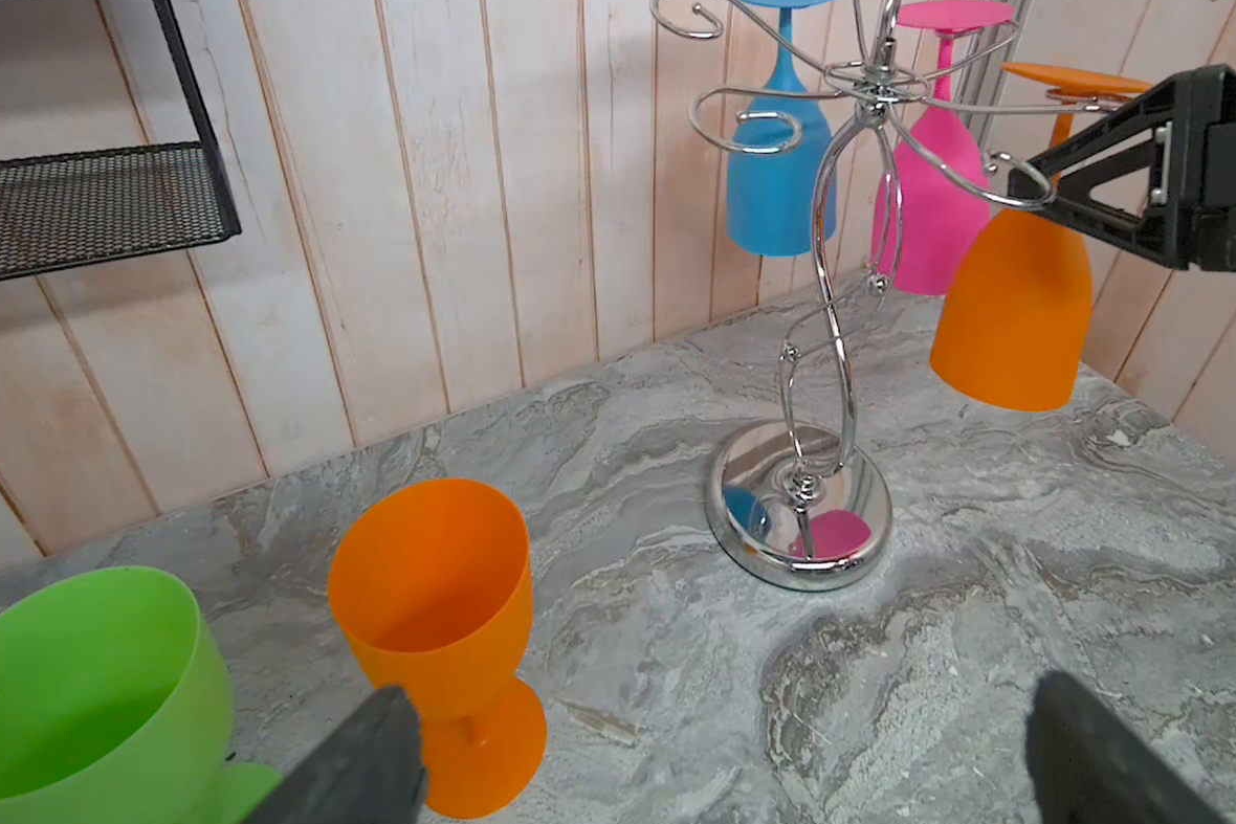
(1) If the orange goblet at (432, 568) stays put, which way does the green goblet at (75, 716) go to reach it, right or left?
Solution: right
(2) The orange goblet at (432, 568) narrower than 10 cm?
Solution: Yes.
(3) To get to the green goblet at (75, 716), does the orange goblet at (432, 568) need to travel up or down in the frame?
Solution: down
